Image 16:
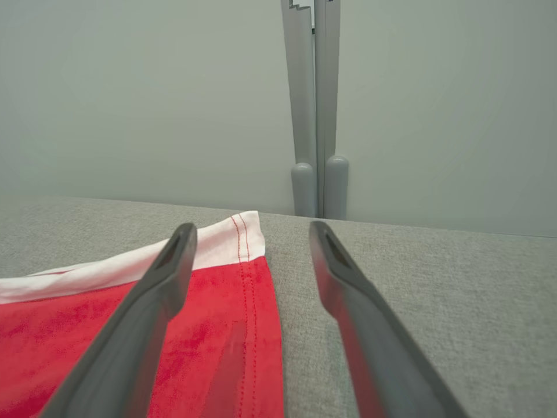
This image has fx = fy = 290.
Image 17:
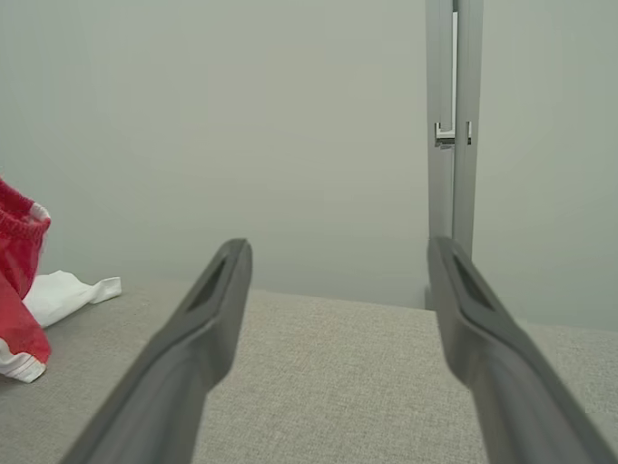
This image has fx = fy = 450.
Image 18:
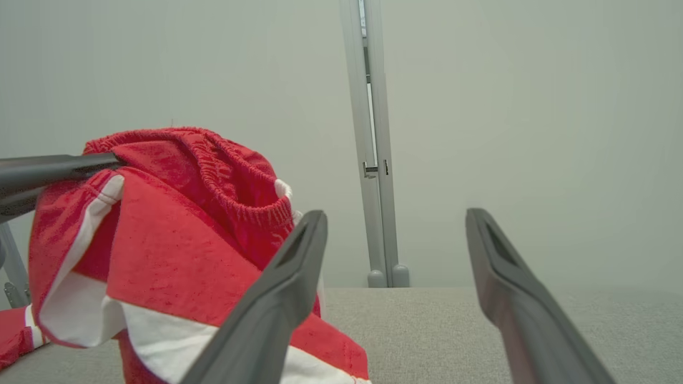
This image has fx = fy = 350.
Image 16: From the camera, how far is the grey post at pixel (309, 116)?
I'd say 431 millimeters.

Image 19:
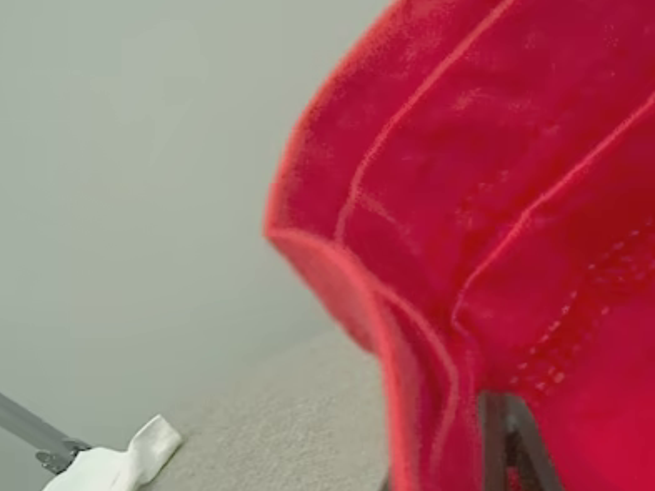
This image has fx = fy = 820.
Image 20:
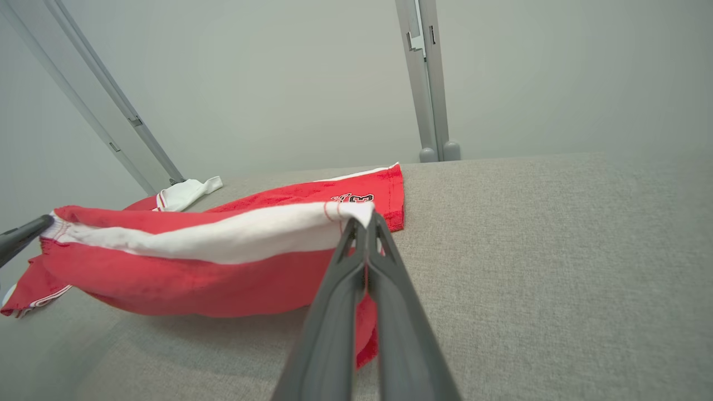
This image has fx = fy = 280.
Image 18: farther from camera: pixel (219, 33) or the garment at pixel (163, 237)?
That's pixel (219, 33).

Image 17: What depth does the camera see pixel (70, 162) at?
The camera is 869 millimeters from pixel (70, 162).

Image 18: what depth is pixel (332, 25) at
The depth is 684 millimeters.

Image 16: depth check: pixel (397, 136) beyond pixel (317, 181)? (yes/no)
no

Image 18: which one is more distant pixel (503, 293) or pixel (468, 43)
The more distant is pixel (468, 43).

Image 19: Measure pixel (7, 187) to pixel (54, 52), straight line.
Just about 171 millimeters.

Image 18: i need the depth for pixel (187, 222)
It's 210 millimeters away.

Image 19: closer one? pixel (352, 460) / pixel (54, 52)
Pretty sure it's pixel (352, 460).

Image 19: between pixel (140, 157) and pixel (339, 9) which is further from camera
Pixel (140, 157).

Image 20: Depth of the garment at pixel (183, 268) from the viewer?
Roughly 147 millimeters.

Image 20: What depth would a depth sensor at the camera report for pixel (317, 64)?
625 millimeters.

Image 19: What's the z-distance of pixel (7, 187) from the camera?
823 millimeters from the camera.

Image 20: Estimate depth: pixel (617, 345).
148 millimeters.

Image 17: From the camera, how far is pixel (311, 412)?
It's roughly 311 millimeters from the lens.

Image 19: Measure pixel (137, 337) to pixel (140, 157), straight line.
Around 245 millimeters, point to point.

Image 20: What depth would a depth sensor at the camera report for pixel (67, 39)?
That's 747 millimeters.

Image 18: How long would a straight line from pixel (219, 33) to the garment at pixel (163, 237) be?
About 646 millimeters, straight-line.

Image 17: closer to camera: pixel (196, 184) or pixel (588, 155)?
Pixel (588, 155), it seems.

